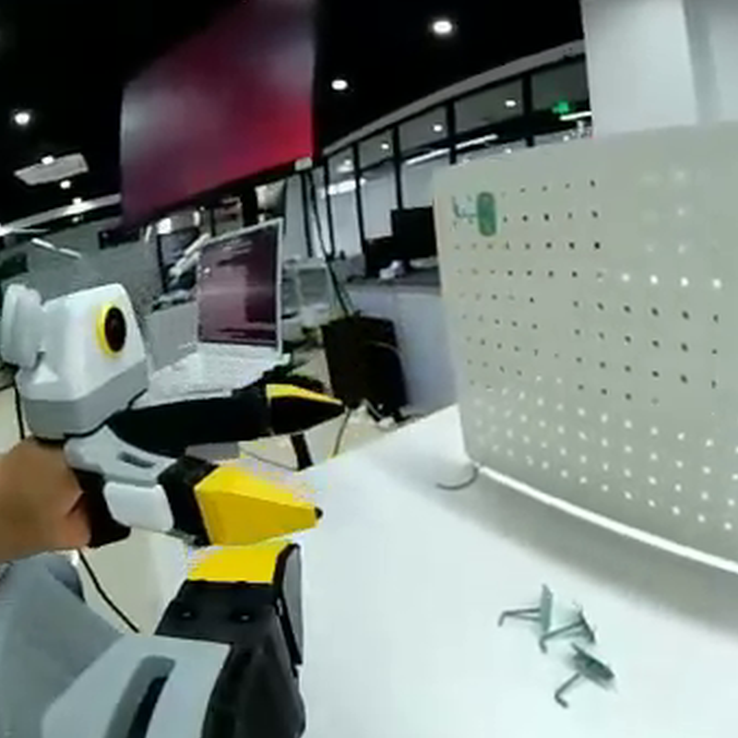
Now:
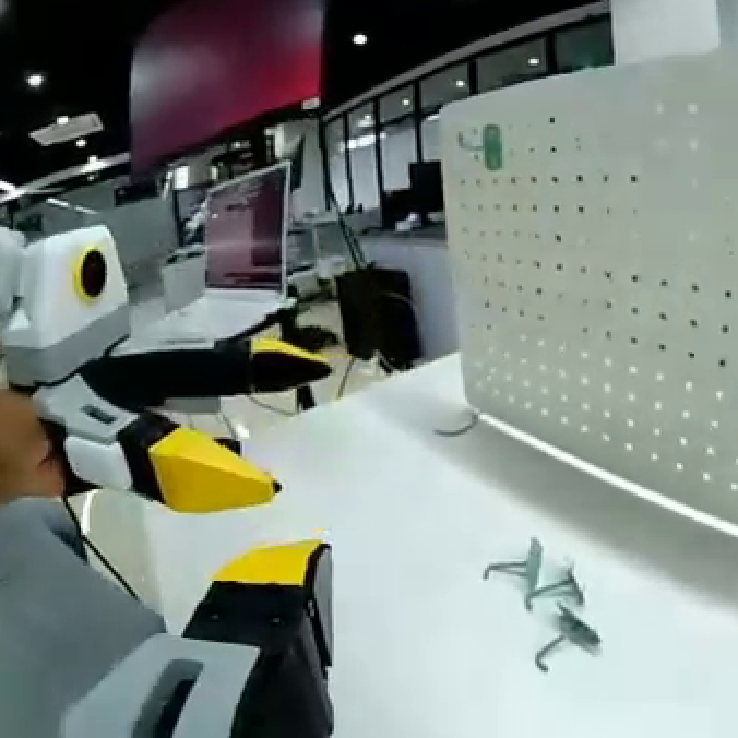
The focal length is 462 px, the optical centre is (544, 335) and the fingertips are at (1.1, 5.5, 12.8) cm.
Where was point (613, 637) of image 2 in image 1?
[626, 673]
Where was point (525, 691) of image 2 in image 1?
[543, 725]
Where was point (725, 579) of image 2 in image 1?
[736, 614]
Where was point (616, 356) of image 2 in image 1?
[612, 412]
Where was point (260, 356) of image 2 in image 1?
[277, 401]
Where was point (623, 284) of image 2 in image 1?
[616, 344]
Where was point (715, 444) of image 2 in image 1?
[708, 489]
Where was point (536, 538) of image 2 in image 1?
[546, 585]
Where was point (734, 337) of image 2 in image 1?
[723, 391]
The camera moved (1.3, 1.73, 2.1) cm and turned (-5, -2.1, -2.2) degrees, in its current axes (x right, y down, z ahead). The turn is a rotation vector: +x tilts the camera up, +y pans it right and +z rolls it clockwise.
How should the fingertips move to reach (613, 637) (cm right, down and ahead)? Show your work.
Same point in image 1: (626, 673)
Lens distortion: too large to triangulate
Depth by eye ≈ 26.2 cm
Right of the camera ≈ 4.7 cm
Down from the camera ≈ 20.5 cm
Offset = (right, down, depth) - fingertips = (4.7, 20.5, 26.2) - (1.1, 5.5, 12.8) = (3.6, 15.0, 13.4) cm
Between the fingers? no
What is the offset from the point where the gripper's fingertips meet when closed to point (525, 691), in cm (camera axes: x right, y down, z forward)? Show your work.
Same point in image 1: (543, 725)
Lens distortion: too large to triangulate
Depth by eye ≈ 22.5 cm
Right of the camera ≈ -1.2 cm
Down from the camera ≈ 22.2 cm
Offset = (right, down, depth) - fingertips = (-1.2, 22.2, 22.5) - (1.1, 5.5, 12.8) = (-2.3, 16.7, 9.7) cm
Between the fingers? no
